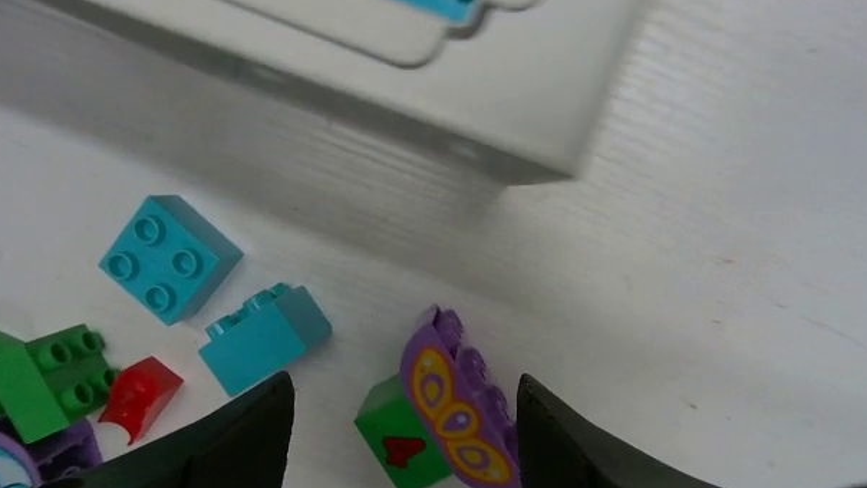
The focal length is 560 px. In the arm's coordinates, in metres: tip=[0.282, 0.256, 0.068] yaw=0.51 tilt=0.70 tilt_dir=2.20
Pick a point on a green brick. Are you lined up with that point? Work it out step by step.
Green brick: pixel (386, 416)
Where the gripper would land if it went straight down: (414, 362)
Gap right in the picture ≈ -0.009 m
Gap up in the picture ≈ -0.019 m
Picture right, in the arm's axes = (cos(yaw), sin(yaw)) = (cos(0.51), sin(0.51)) = (0.873, 0.488)
Picture up, in the arm's axes = (-sin(yaw), cos(yaw)) = (-0.488, 0.873)
Move = gap right · picture right + gap up · picture up = -0.009 · (0.873, 0.488) + (-0.019) · (-0.488, 0.873) = (0.001, -0.021) m
New position = tip + move = (0.282, 0.256) + (0.001, -0.021) = (0.283, 0.235) m
Length of the move = √(0.001² + (-0.021)²) = 0.021 m
Lined up (within 0.02 m)? 0.021 ≥ 0.02, so no
